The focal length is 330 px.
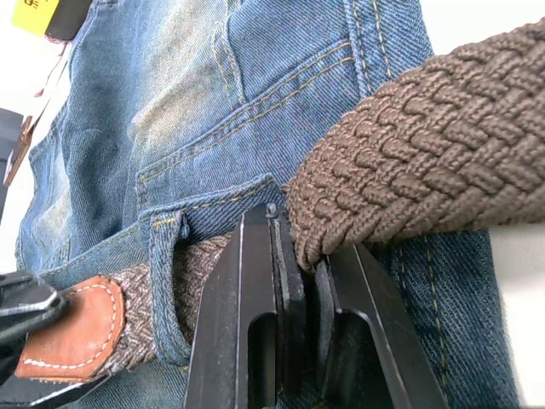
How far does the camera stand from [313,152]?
7.7 cm

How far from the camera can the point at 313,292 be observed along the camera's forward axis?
0.067m

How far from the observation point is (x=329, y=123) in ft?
0.327

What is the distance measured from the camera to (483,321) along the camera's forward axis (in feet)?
0.232

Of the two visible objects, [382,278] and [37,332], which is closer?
[382,278]

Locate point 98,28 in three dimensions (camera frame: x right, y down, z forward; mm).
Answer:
(-141, -141, 272)

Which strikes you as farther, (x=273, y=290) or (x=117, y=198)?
(x=117, y=198)

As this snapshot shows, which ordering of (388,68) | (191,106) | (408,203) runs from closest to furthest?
(408,203), (388,68), (191,106)

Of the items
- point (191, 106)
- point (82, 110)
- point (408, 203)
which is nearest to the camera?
point (408, 203)

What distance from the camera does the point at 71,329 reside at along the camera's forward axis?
0.103 meters

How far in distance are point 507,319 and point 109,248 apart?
13.8 centimetres

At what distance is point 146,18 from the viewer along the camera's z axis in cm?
24.0

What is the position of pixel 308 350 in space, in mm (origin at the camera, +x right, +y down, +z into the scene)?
(8, 31, 68)

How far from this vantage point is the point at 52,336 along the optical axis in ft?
0.339

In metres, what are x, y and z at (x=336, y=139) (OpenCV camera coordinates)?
(0.014, -0.013, 0.071)

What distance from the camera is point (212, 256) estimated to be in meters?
0.104

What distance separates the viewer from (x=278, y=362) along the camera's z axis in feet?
0.204

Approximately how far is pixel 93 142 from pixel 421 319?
0.211 meters

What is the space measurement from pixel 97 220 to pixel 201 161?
107 mm

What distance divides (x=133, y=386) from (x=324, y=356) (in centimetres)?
10.1

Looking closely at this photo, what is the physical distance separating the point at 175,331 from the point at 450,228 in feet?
0.233

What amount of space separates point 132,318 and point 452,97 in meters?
0.100
